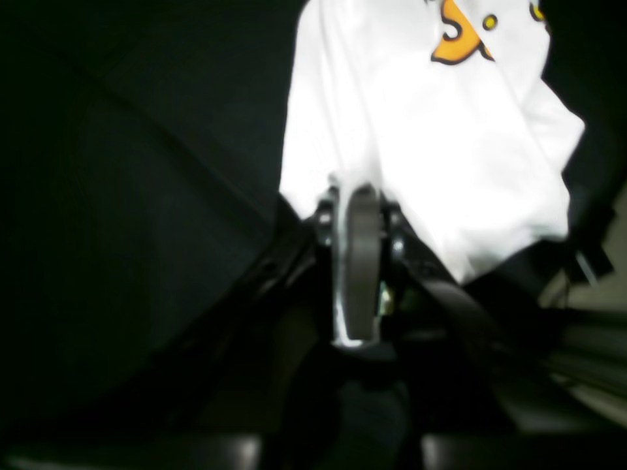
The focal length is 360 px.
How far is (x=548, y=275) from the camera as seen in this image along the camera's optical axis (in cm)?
24.6

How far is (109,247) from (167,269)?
0.051 meters

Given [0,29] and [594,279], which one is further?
[0,29]

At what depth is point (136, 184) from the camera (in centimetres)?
30.5

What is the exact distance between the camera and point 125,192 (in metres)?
0.305

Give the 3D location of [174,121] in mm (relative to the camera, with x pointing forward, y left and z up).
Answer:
(308, 113, 93)

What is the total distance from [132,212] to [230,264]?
9.1 cm

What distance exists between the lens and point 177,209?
296 mm

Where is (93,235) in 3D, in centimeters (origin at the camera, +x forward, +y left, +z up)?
(30.2, 17.2, -0.1)

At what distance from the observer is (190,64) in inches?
12.38

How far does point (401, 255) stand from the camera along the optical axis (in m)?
0.088

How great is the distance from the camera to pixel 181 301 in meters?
0.284

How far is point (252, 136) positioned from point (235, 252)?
3.75 inches

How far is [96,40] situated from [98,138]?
0.091m

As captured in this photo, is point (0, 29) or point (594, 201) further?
point (0, 29)

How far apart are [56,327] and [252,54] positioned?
0.266 metres

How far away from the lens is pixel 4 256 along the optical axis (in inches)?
12.21

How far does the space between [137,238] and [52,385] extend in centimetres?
12.5

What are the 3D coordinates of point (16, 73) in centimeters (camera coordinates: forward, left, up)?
(33.7, 25.4, 14.0)

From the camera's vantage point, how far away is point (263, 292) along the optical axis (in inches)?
3.09
